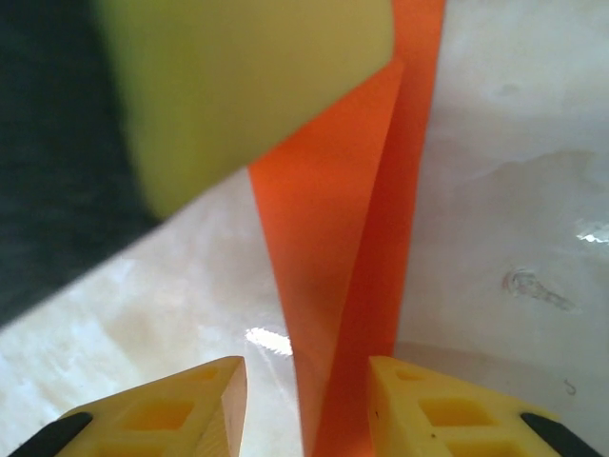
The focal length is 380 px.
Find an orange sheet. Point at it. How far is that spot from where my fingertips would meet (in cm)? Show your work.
Where the fingertips would meet: at (307, 374), depth: about 9.3 cm
Orange sheet: at (335, 189), depth: about 10.1 cm
Forward = object depth - fingertip depth = 10.1 - 9.3 = 0.8 cm
Right of the fingertips: about 0.8 cm
Down from the fingertips: about -4.7 cm
Straight-line distance = sqrt(forward^2 + right^2 + down^2) = sqrt(0.8^2 + 0.8^2 + (-4.7)^2) = 4.8 cm
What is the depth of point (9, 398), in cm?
18.1
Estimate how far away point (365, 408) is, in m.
0.101
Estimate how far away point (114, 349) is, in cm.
14.6
